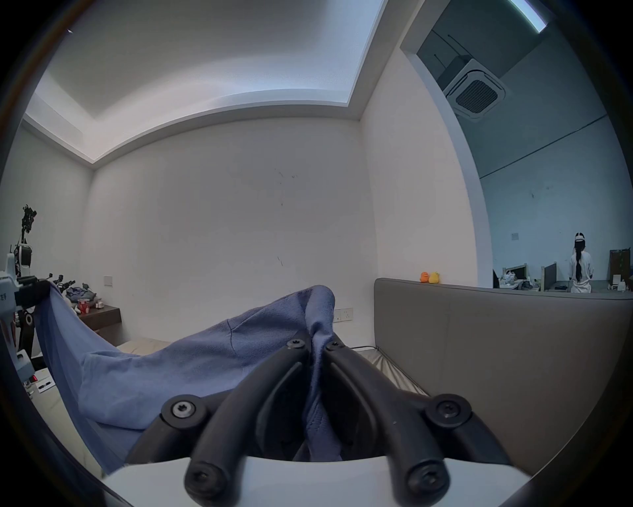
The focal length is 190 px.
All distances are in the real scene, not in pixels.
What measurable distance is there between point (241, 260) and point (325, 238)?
0.602m

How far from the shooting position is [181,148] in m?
1.223

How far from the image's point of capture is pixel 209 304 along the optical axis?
3.776ft

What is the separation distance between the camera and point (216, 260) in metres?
1.188

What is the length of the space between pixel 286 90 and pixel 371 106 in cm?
77.5

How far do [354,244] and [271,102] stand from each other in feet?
4.490

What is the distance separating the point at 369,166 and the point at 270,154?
796 mm

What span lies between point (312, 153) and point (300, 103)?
480 mm

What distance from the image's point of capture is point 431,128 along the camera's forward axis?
616 millimetres

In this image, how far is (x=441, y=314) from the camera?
563 mm

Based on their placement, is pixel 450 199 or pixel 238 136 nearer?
pixel 450 199

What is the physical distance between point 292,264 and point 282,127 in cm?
115.4

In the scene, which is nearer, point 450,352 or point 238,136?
point 450,352

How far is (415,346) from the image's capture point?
706 millimetres

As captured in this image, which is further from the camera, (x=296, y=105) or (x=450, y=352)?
(x=296, y=105)

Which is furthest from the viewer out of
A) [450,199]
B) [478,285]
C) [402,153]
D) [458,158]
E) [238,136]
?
[238,136]

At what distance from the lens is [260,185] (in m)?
1.272

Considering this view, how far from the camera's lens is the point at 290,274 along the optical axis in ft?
4.060

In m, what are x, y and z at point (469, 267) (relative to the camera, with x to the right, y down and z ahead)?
(0.540, 0.048, 0.514)

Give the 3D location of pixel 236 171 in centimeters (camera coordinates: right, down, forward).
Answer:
(-61.2, -62.7, 126.1)

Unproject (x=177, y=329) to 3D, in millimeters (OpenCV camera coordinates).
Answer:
(-1067, 582, 1095)

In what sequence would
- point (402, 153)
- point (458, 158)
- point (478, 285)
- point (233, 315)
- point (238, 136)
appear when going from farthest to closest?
1. point (238, 136)
2. point (233, 315)
3. point (402, 153)
4. point (458, 158)
5. point (478, 285)

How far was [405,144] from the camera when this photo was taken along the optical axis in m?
0.848
